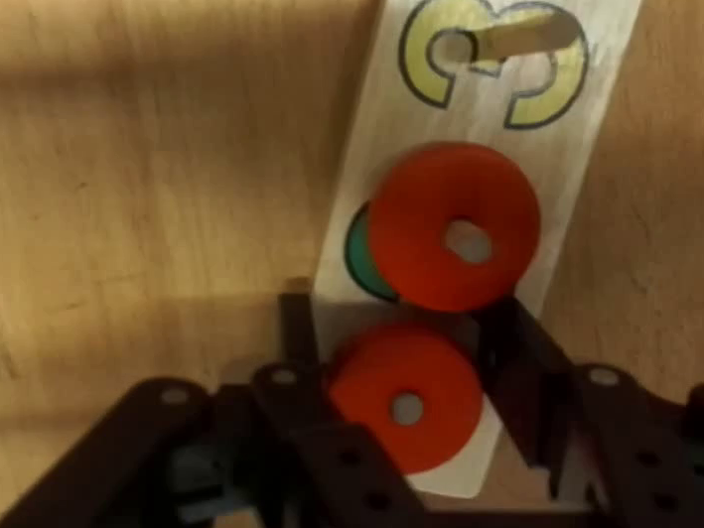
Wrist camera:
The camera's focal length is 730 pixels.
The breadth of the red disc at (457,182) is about 4 cm.
